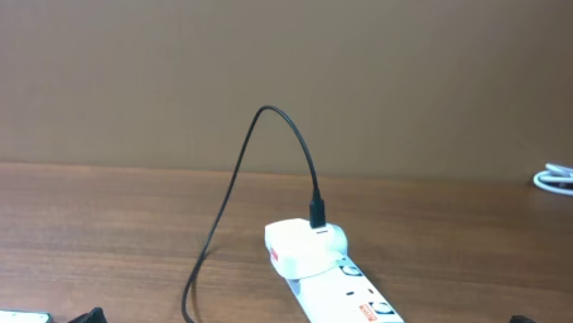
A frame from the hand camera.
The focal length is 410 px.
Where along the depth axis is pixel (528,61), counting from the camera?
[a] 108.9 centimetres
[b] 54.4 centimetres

b

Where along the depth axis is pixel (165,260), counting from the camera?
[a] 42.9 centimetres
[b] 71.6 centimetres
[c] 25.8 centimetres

a

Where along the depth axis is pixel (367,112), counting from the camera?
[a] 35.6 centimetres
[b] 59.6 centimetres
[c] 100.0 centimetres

b

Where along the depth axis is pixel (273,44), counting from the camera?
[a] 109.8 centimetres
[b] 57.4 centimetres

b

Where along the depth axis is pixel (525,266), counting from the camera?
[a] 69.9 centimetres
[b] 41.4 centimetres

b

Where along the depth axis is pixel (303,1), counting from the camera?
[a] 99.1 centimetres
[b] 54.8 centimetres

b

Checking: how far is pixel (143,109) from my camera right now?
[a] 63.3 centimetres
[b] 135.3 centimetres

a

